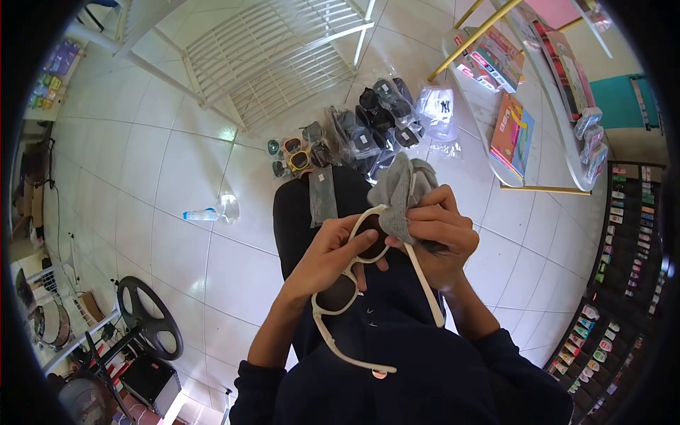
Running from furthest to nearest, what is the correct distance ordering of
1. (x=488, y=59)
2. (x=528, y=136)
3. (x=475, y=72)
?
(x=528, y=136) → (x=475, y=72) → (x=488, y=59)

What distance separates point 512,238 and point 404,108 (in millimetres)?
688

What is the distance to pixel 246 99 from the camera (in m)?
0.597

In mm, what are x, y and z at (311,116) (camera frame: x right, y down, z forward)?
(-84, -284, 595)

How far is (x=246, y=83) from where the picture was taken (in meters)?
0.566

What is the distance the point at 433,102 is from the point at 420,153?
17.2 cm

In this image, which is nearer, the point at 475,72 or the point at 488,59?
the point at 488,59

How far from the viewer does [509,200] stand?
0.682m

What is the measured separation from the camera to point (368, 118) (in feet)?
1.763

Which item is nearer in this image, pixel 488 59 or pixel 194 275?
pixel 488 59

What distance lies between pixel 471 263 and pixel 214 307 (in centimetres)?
97.9

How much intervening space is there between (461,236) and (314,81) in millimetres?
628

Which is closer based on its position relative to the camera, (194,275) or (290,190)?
(290,190)

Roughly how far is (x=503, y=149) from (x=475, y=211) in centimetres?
25.1

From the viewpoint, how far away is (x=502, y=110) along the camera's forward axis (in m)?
0.503

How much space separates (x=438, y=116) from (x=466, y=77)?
0.558 ft

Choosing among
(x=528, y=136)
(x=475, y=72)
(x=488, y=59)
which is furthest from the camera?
(x=528, y=136)

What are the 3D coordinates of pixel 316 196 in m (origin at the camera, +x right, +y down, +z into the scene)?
(-0.058, -0.038, 0.529)

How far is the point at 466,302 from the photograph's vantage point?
0.692ft

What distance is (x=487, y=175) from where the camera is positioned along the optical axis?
0.664m

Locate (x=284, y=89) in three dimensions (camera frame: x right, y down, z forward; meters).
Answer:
(-0.170, -0.382, 0.581)

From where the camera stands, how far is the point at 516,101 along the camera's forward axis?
503 mm

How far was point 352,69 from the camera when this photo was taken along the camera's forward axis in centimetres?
57.4
